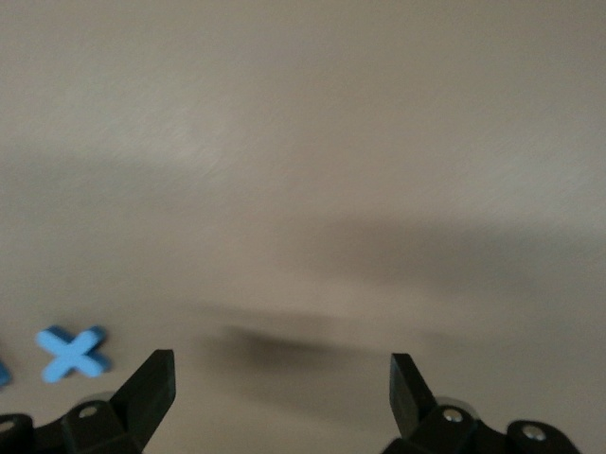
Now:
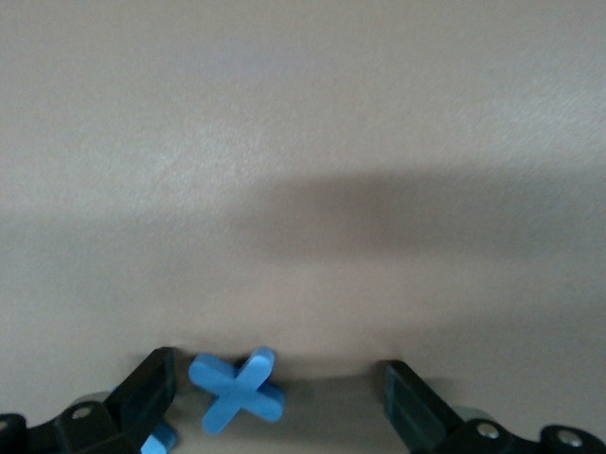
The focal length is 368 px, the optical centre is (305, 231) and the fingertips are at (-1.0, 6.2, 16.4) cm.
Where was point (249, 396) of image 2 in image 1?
[78, 358]
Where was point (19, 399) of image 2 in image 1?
out of view
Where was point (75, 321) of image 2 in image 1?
out of view
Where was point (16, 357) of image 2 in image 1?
out of view
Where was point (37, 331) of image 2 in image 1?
out of view
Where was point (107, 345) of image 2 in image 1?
out of view
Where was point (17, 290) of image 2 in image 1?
out of view
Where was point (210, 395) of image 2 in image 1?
[51, 355]
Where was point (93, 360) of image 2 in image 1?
out of view
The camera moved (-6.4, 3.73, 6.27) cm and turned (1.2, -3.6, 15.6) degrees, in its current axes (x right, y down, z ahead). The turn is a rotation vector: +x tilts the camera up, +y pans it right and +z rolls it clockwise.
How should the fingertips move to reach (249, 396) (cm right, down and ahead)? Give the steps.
Same point in image 1: (78, 358)
Lens distortion: small
With the camera's turn undone = (78, 358) rotated by (-1.2, 3.6, -15.6) degrees = (149, 414)
Parallax in x = 149 − 249 = -100 px
Pixels from centre = 149 − 305 = -156 px
Depth = (focal length × move right − pixels from centre × move ahead) ÷ parallax = (368 × (-6.4) − (-156) × 6.27) ÷ (-100) = (-2355.2 − (-978.12)) ÷ (-100) = -1377.08 ÷ (-100) = 13.8 cm
Right of the camera = (x − centre x) × depth ÷ focal length = (249 − 305) × 13.8 ÷ 368 = -2.1 cm
Down from the camera = (y − centre y) × depth ÷ focal length = (396 − 231) × 13.8 ÷ 368 = 6.2 cm
From the fingertips = (right, down, depth) − fingertips = (-2.1, 6.2, 13.8) − (-1.0, 6.2, 16.4) = (-1.1, 0.0, -2.6) cm
If I closed now, would that point be between the fingertips? maybe
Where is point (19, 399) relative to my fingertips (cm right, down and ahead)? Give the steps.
Same point in image 1: out of view, so can't triangulate
Estimated depth ≈ 15.1 cm
Right of the camera ≈ -11.9 cm
Down from the camera ≈ 7.0 cm
From the fingertips = (right, down, depth) − fingertips = (-11.9, 7.0, 15.1) − (-1.0, 6.2, 16.4) = (-10.9, 0.8, -1.3) cm
If I closed now, would that point be between the fingertips? no
